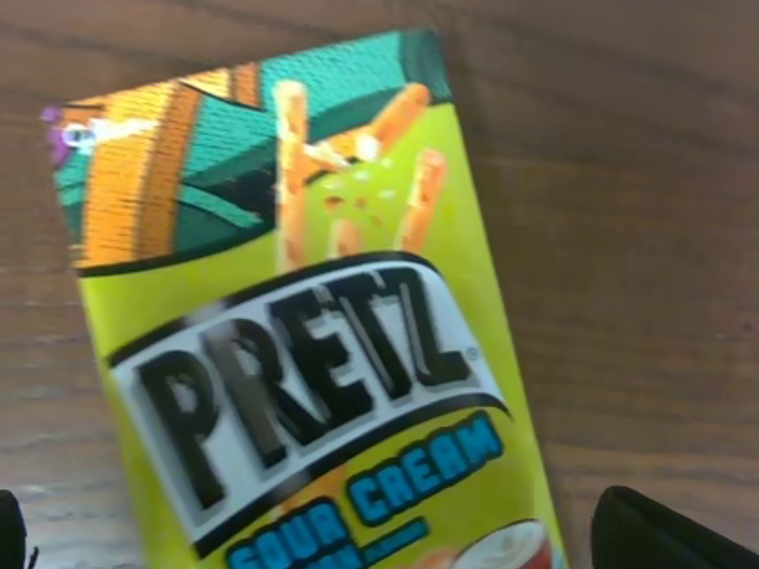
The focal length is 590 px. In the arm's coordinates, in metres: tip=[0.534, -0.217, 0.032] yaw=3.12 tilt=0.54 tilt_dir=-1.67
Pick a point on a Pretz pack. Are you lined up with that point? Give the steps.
Pretz pack: pixel (304, 361)
Going straight down, the gripper lands at: (295, 527)
Error right in the picture: about 0.001 m
Error up in the picture: about 0.028 m
Picture right, in the arm's axes = (cos(yaw), sin(yaw)) = (cos(3.12), sin(3.12)) = (-1.000, 0.022)
Picture up, in the arm's axes = (-sin(yaw), cos(yaw)) = (-0.022, -1.000)
Move = error right * picture right + error up * picture up = 0.001 * (-1.000, 0.022) + 0.028 * (-0.022, -1.000) = (-0.002, -0.028) m
Goal = tip + move = (0.534, -0.217) + (-0.002, -0.028) = (0.532, -0.245) m
Length of the move = sqrt((-0.002)^2 + (-0.028)^2) = 0.028 m
Lined up (within 0.02 m)? 0.028 >= 0.02, so no
